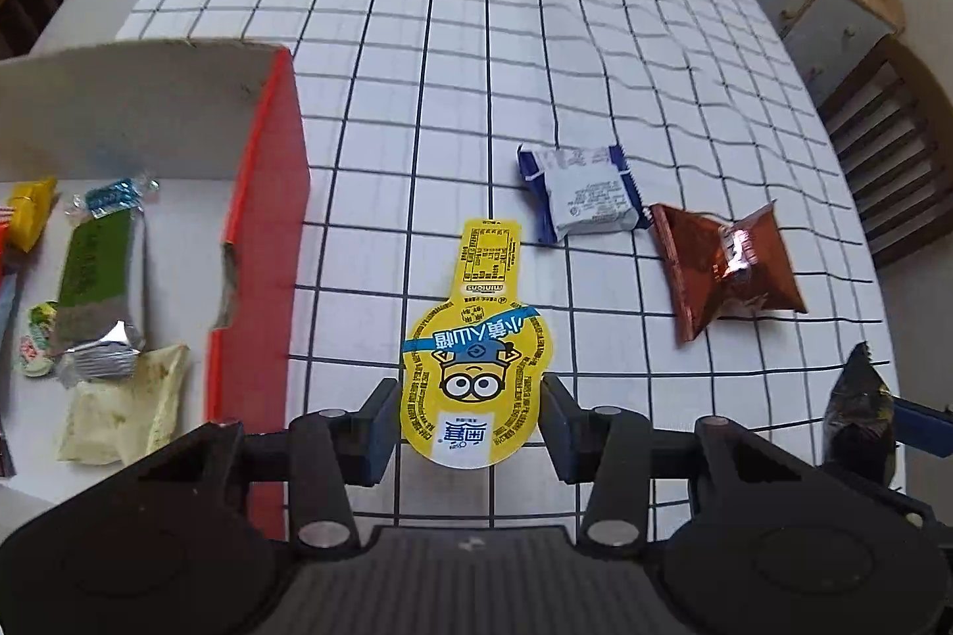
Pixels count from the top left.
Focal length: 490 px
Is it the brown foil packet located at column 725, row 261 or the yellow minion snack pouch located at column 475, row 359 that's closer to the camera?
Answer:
the yellow minion snack pouch
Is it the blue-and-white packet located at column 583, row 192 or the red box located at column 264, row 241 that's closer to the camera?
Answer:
the red box
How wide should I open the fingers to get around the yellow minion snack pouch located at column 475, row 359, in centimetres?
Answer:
approx. 4.8 cm
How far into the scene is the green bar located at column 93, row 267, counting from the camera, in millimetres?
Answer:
approx. 188 mm
